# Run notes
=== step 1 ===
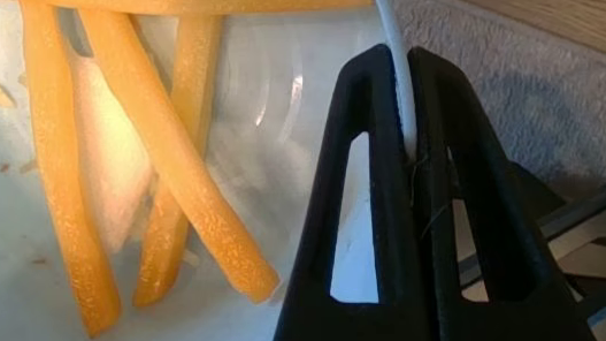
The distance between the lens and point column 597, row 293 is twenty-seven centimetres.
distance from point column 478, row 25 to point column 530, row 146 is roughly fourteen centimetres
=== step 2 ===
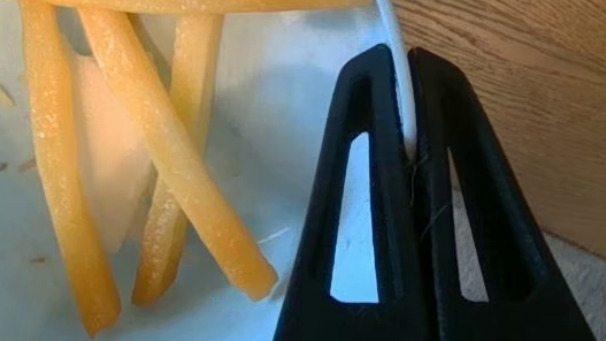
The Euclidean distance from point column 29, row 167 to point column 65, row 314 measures three centimetres.
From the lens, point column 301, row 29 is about fifteen centimetres away.
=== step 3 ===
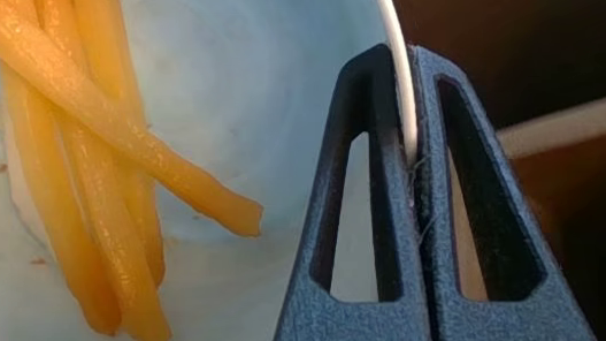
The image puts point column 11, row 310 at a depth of sixteen centimetres.
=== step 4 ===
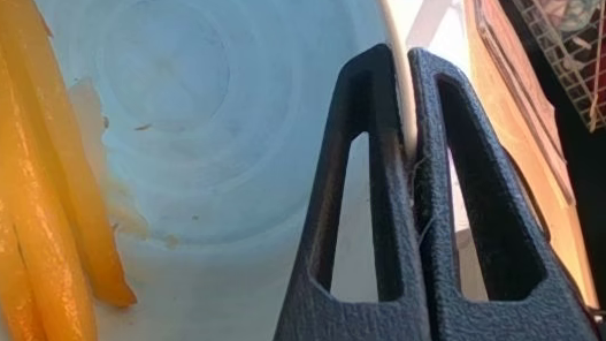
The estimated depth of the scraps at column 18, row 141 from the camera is fifteen centimetres.
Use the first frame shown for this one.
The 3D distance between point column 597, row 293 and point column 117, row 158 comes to nineteen centimetres.
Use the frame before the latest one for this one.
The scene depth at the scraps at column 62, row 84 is fourteen centimetres.
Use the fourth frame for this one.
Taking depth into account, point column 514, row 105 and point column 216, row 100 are sixty-four centimetres apart.
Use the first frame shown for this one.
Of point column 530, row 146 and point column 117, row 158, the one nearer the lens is point column 117, row 158.
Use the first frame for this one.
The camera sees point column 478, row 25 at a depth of seventy-five centimetres.
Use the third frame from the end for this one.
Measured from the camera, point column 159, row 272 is sixteen centimetres away.
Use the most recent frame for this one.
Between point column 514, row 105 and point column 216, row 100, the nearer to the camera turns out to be point column 216, row 100.
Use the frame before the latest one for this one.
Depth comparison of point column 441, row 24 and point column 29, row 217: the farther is point column 441, row 24.
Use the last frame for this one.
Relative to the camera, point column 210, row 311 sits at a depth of seventeen centimetres.
